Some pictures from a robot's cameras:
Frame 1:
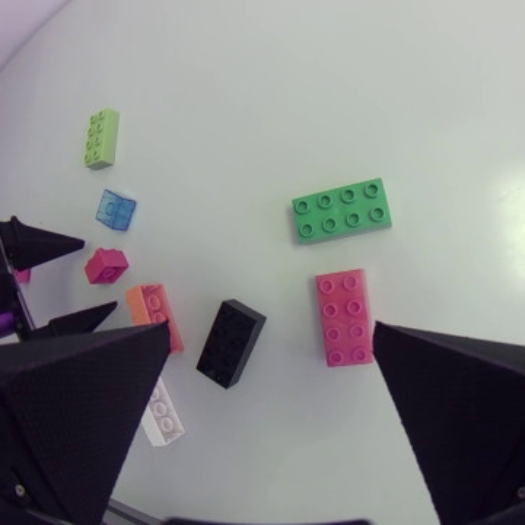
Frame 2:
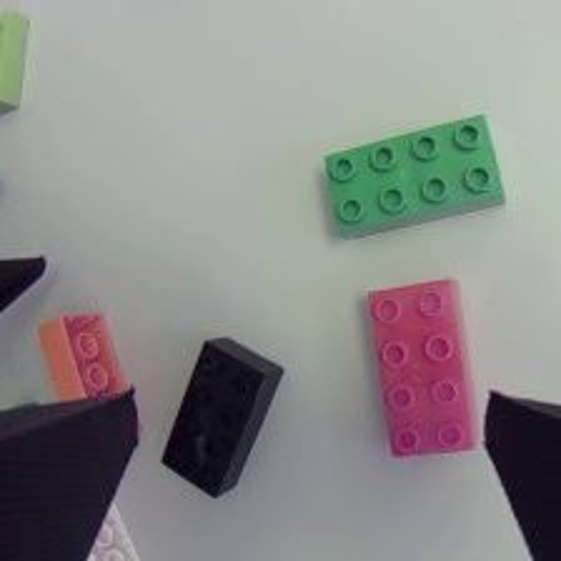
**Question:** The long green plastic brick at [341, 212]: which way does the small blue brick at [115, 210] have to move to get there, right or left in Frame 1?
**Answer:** right

